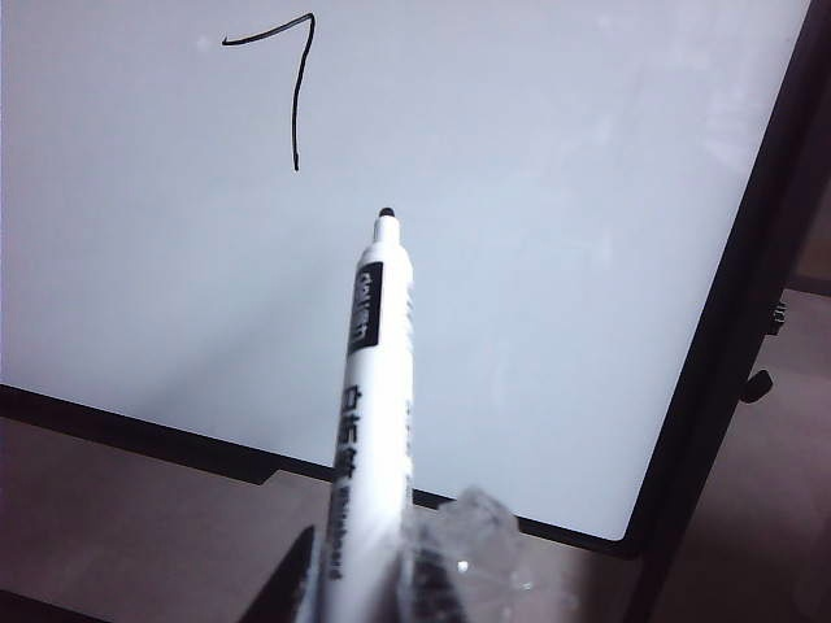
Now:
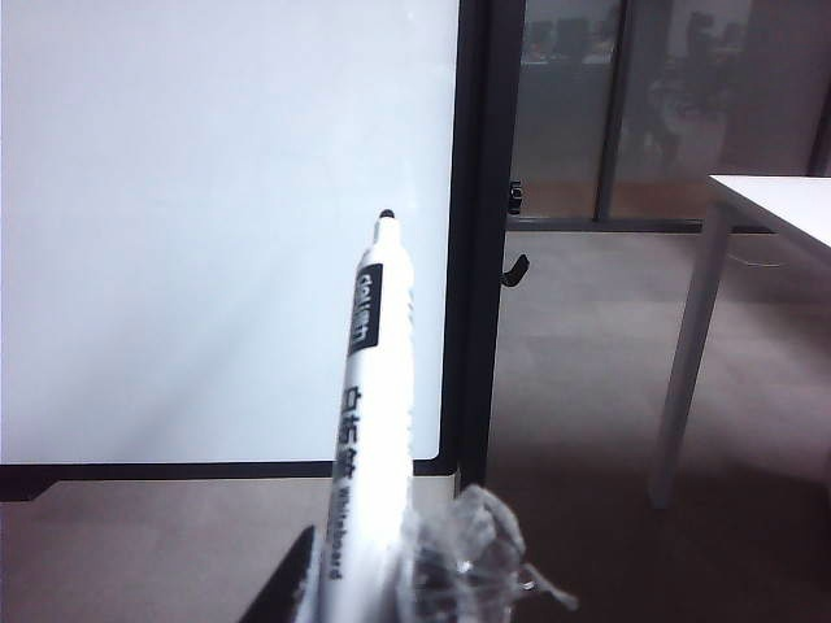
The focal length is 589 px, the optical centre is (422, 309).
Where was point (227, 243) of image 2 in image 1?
[479, 301]
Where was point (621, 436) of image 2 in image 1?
[777, 518]
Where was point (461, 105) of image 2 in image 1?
[746, 215]
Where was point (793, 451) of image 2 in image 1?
out of view
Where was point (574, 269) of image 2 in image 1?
hidden
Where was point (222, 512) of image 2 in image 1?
hidden
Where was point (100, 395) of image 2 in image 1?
[337, 404]
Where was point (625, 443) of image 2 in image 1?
[780, 526]
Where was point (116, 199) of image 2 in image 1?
hidden
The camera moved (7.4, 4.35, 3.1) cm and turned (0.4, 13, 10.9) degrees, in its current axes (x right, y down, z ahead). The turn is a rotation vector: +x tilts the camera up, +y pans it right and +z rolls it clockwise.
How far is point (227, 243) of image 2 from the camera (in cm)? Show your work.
Match in image 1: (479, 301)
Lens distortion: small
Without the rotation = (479, 301) rotated by (-0.4, -13, -10.9) degrees = (343, 307)
Shift in x = 343 − 227 = 116 px
Pixels from centre = 343 − 422 = -79 px
Depth = (focal length × move right − pixels from centre × move ahead) ÷ shift = (589 × 7.4 − (-79) × 3.1) ÷ 116 = (4358.6 − (-244.9)) ÷ 116 = 4603.5 ÷ 116 = 39.7 cm
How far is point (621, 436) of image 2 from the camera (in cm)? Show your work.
Match in image 1: (777, 518)
Lens distortion: small
Without the rotation = (777, 518) rotated by (-0.4, -13, -10.9) degrees = (644, 449)
Shift in x = 644 − 621 = 23 px
Pixels from centre = 644 − 422 = 222 px
Depth = (focal length × move right − pixels from centre × move ahead) ÷ shift = (589 × 7.4 − 222 × 3.1) ÷ 23 = (4358.6 − 688.2) ÷ 23 = 3670.4 ÷ 23 = 159.6 cm
